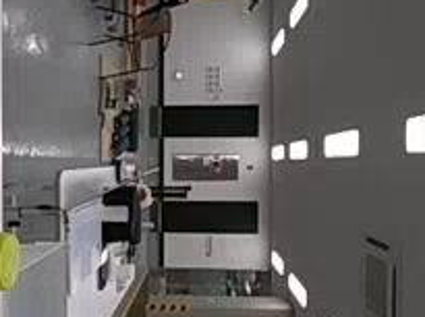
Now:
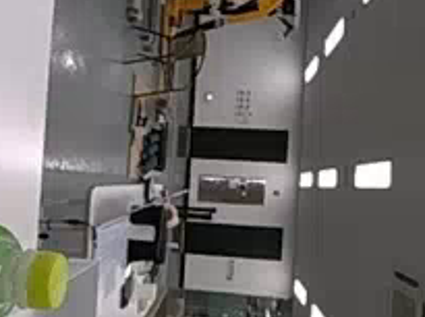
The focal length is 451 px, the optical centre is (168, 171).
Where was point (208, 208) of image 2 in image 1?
[183, 186]
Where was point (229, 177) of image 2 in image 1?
[202, 154]
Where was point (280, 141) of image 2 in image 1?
[251, 116]
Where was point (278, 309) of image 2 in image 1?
[258, 281]
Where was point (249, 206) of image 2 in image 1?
[224, 182]
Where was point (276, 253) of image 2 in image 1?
[252, 227]
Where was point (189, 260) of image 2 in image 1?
[168, 238]
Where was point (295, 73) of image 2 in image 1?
[262, 47]
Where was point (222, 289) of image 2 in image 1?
[202, 265]
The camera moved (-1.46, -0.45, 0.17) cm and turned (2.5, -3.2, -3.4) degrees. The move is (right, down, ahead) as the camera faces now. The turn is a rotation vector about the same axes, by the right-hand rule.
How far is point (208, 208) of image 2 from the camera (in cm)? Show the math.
Same point in image 1: (183, 186)
Lens distortion: small
With the camera's turn undone = (183, 186) rotated by (-2.5, 3.2, 3.4) degrees = (207, 207)
Parallax in x = 207 − 208 = -1 px, too small to triangulate
Estimated depth ≈ 788.8 cm
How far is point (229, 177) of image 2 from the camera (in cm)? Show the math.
Same point in image 1: (202, 154)
Lens distortion: small
With the camera's turn undone = (202, 154) rotated by (-2.5, 3.2, 3.4) degrees = (228, 176)
Parallax in x = 228 − 229 = -1 px, too small to triangulate
Estimated depth ≈ 800.2 cm
